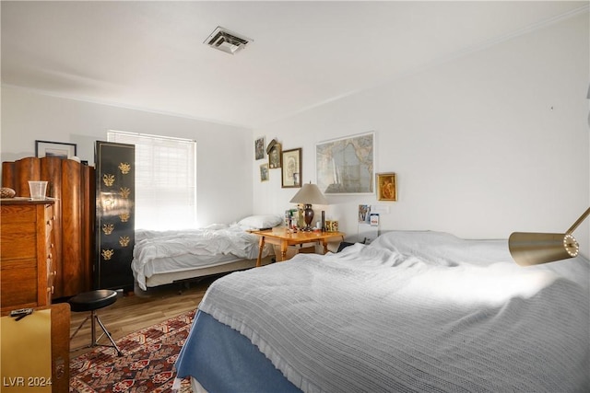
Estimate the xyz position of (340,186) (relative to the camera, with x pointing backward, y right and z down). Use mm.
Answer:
(-3672, 573, -127)

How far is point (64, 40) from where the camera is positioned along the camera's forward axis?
2.38 meters

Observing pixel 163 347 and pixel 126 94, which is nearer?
pixel 163 347

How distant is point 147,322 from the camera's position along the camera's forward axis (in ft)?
9.09

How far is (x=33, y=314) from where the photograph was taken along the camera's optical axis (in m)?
1.41

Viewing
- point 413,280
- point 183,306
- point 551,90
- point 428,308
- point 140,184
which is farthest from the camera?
point 140,184

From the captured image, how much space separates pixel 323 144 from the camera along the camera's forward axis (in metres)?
3.92

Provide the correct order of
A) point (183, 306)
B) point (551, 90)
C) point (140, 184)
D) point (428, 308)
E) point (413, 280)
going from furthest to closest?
1. point (140, 184)
2. point (183, 306)
3. point (551, 90)
4. point (413, 280)
5. point (428, 308)

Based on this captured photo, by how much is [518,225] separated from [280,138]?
3342mm

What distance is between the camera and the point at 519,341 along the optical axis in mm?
1003

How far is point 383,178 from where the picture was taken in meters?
3.18

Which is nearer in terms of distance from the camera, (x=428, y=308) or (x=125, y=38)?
(x=428, y=308)

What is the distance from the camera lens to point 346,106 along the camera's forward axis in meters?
3.63

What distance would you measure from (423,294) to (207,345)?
1.20 m

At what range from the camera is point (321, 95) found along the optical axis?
3.70 m

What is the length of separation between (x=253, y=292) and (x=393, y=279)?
861 millimetres

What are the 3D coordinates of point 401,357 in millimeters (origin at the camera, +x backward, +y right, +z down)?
(-942, 343, 520)

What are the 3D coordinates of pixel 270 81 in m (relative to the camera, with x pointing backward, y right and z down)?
(-3.25, -0.27, -1.28)

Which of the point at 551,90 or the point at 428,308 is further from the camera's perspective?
the point at 551,90

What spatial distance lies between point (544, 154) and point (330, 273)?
180cm

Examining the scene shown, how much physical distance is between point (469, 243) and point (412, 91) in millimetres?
1583

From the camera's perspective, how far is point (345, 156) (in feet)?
11.9

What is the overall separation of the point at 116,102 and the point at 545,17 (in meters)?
4.60
